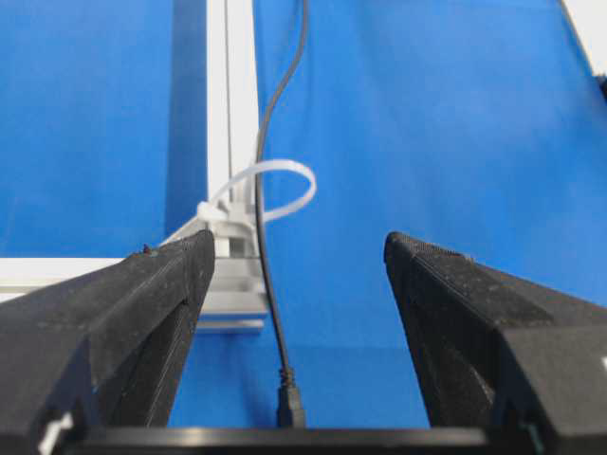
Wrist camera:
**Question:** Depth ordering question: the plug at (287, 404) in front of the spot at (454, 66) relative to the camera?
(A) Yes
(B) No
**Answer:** A

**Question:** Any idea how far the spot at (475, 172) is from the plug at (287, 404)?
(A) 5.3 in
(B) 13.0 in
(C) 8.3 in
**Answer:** C

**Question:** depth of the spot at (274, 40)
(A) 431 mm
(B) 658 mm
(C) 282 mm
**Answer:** A

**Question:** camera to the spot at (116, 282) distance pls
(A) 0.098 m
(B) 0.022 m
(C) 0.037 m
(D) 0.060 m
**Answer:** A

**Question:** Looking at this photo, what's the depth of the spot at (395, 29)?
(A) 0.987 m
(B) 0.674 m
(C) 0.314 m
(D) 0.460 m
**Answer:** D

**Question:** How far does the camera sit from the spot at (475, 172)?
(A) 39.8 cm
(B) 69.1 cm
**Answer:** A

